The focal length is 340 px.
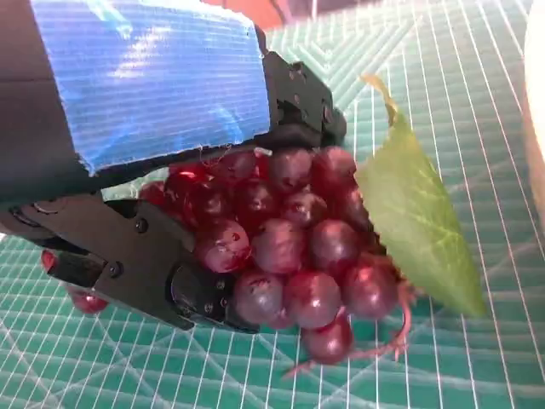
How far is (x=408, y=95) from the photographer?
0.650ft

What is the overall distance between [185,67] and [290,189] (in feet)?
0.188

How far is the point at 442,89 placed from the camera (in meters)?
0.192

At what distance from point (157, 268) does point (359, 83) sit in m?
0.188

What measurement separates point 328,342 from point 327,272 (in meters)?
0.020

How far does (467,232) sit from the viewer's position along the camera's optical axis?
0.136 meters

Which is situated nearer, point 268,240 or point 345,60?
point 268,240

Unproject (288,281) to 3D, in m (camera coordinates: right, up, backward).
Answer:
(0.005, -0.022, -0.100)

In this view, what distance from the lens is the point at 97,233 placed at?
0.075 metres

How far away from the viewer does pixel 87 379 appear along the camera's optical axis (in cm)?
15.1

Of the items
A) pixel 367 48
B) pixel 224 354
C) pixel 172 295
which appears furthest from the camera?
pixel 367 48

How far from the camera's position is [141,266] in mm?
83

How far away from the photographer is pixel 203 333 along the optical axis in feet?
0.482

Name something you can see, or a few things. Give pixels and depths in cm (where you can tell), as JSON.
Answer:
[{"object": "green leaf", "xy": [422, 221]}, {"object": "grapes", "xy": [289, 255], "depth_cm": 9.8}]

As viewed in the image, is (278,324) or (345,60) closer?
(278,324)

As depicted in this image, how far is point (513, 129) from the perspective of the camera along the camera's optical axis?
16.0 centimetres

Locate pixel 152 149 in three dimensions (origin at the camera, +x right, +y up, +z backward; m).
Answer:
(-0.022, 0.011, -0.061)

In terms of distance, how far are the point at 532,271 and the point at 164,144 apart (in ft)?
0.434
